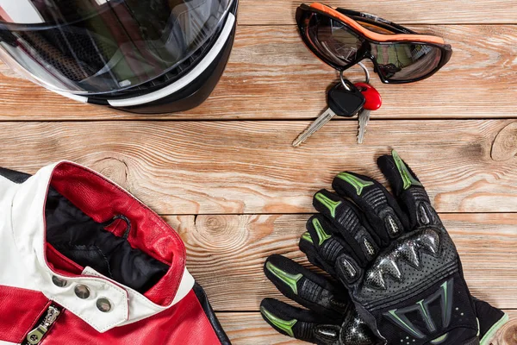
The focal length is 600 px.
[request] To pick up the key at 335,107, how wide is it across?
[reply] Around 2.5 cm
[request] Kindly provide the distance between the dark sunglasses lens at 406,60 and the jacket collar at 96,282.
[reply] Around 33.7 cm
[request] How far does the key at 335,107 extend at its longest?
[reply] Around 8.1 cm
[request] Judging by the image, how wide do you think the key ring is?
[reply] Around 2.7 cm
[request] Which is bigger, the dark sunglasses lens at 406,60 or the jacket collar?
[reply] The jacket collar
